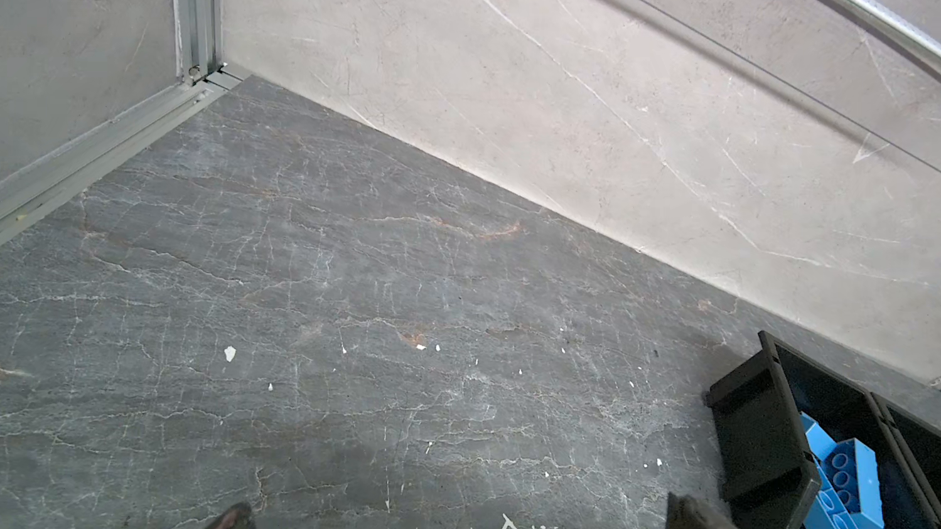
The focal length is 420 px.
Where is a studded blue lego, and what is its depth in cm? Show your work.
Pixel: (852, 468)
Edges: (846, 440), (856, 526)
Apparent size = sqrt((856 - 846)^2 + (526 - 440)^2) = 87 px
Physical size ≈ 6.8 cm
Distance from the camera = focal length * physical size / apparent size = 420 * 6.8 / 87 = 32.8 cm
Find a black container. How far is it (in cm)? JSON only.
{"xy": [776, 384], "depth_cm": 34.6}
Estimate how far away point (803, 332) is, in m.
0.606
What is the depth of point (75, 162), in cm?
34.8
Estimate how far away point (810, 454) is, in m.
0.300
